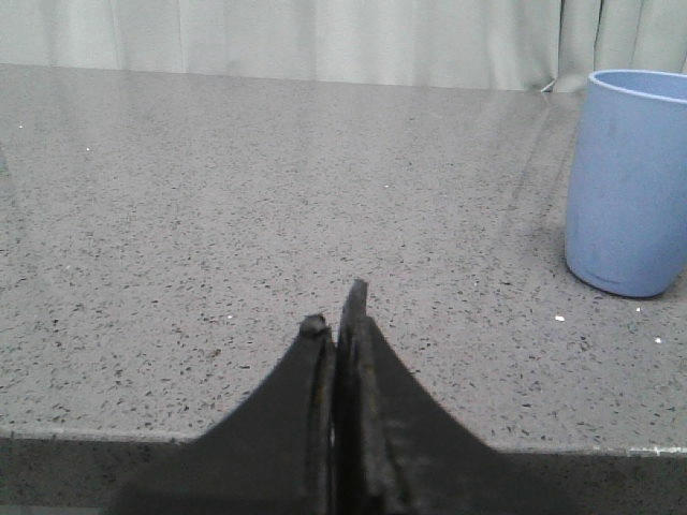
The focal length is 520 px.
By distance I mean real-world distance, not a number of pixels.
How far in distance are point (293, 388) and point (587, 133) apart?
0.235 meters

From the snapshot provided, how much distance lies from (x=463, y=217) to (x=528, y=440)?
0.628 feet

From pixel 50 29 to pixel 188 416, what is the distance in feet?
2.381

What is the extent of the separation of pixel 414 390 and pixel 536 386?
155mm

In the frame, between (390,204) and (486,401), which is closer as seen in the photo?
(486,401)

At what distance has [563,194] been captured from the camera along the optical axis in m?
0.407

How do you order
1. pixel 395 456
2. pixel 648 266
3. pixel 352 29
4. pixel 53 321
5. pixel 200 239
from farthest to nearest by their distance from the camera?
pixel 352 29 > pixel 200 239 > pixel 648 266 > pixel 53 321 > pixel 395 456

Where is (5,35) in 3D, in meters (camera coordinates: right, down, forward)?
(-0.466, -0.272, 0.729)

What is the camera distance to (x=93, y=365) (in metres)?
0.215

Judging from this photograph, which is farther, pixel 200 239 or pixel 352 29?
pixel 352 29

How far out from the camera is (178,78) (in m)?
0.716

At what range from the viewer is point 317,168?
43.4 cm

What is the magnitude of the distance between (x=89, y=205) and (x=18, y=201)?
4.7cm

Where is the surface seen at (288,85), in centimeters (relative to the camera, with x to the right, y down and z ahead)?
(-7.6, -20.2, 71.8)

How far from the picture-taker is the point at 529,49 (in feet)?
2.429

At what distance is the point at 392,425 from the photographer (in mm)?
71

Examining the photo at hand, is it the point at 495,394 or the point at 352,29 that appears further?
the point at 352,29

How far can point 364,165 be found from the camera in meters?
0.445

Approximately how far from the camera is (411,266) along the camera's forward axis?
29.8 cm

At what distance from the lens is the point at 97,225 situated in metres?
0.324

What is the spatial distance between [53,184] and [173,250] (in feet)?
0.464

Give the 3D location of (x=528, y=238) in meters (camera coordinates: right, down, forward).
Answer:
(0.118, 0.003, 0.337)

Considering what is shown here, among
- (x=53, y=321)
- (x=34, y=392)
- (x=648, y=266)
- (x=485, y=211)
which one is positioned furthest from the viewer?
(x=485, y=211)
